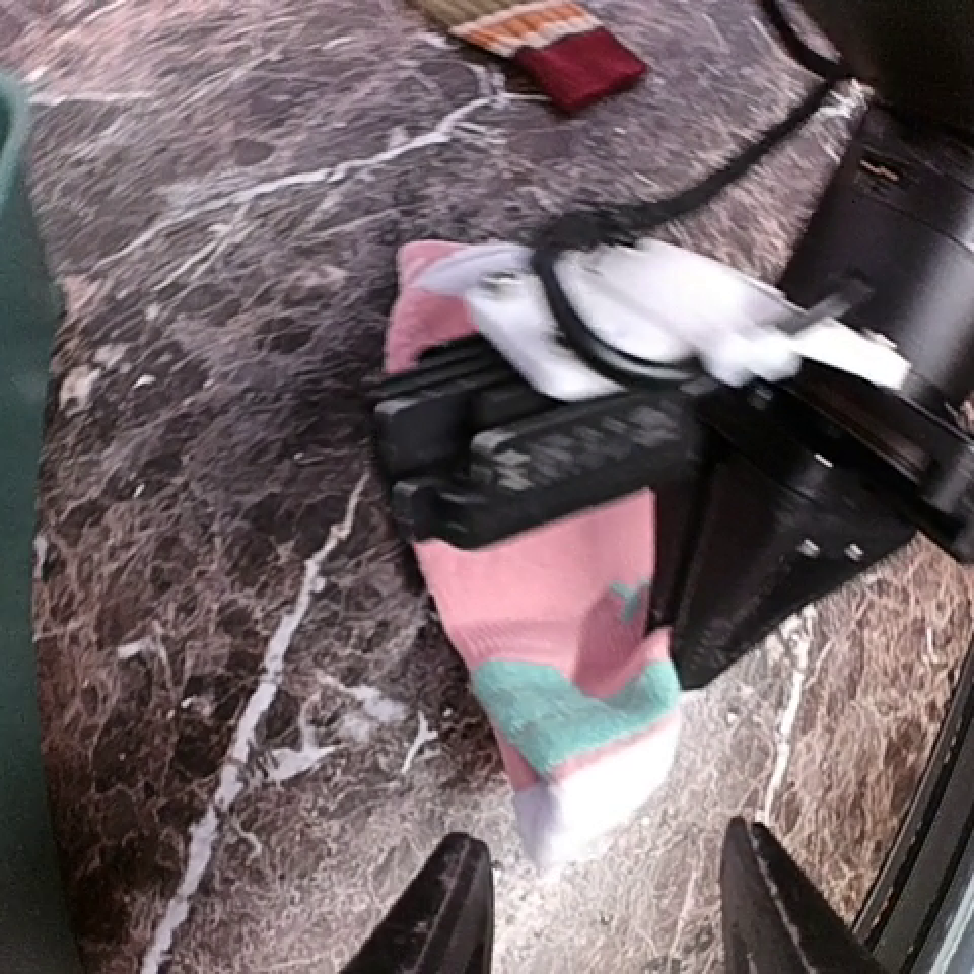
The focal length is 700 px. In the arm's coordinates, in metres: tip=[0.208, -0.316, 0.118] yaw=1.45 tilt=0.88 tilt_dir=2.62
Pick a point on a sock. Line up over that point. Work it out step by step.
Sock: pixel (542, 609)
Going straight down, the gripper lands at: (449, 803)
Gap right in the picture ≈ 0.021 m
Gap up in the picture ≈ 0.056 m
Picture right, in the arm's axes = (cos(yaw), sin(yaw)) = (cos(1.45), sin(1.45)) = (0.121, 0.993)
Picture up, in the arm's axes = (-sin(yaw), cos(yaw)) = (-0.993, 0.121)
Move = gap right * picture right + gap up * picture up = 0.021 * (0.121, 0.993) + 0.056 * (-0.993, 0.121) = (-0.053, 0.028) m
New position = tip + move = (0.208, -0.316) + (-0.053, 0.028) = (0.155, -0.288) m
Length of the move = sqrt((-0.053)^2 + 0.028^2) = 0.060 m
Lined up to begin with (within 0.02 m)? 0.060 >= 0.02, so no
